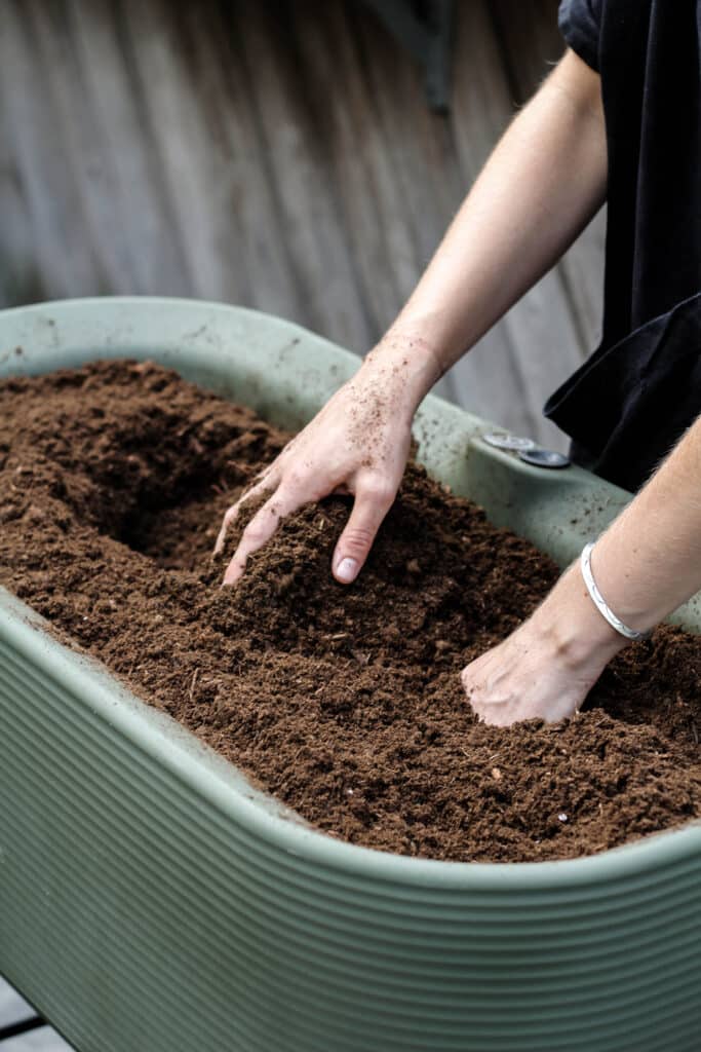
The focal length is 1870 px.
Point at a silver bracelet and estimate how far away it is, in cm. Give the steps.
Location: (602, 601)
Edge pixels: (582, 549), (630, 639)
Span in the image = √((630 - 582)² + (639 - 549)²) = 102 px
Real span ≈ 6.2 cm
Distance = focal length · real span / span in the image = 1870 · 6.2 / 102 = 113.7 cm
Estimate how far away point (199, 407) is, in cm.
150.1
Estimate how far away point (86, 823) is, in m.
1.106
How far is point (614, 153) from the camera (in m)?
1.308
